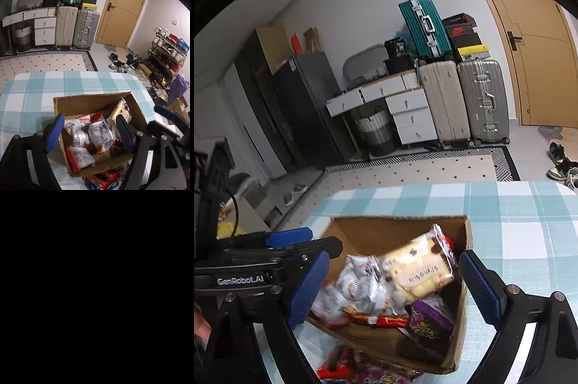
[request] What distance is there between the open cardboard box at (x=86, y=100) and the spot at pixel (x=148, y=109)? Tell me briefly.
[reply] About 379 mm apart.
[request] whats closer to the camera the table at (x=37, y=87) or the patterned rug at (x=37, y=64)
Answer in a sentence.
[reply] The table is closer.
[request] which one is more distant the spot at pixel (x=87, y=48) or the open cardboard box at (x=86, y=100)
Answer in a sentence.
[reply] The spot at pixel (x=87, y=48) sits farther back.
[request] Hey, which is nearer the camera, the spot at pixel (x=148, y=109) or the yellow cake packet at (x=122, y=111)? Answer in a sentence.
[reply] The closer one is the yellow cake packet at (x=122, y=111).
[request] Is it more than 4000 mm from the camera to the spot at pixel (x=106, y=38)? (yes/no)
[reply] no
[request] How far into the scene is the spot at pixel (x=76, y=113), counting from the camera? Answer in a sentence.
[reply] It's roughly 278 mm from the lens.
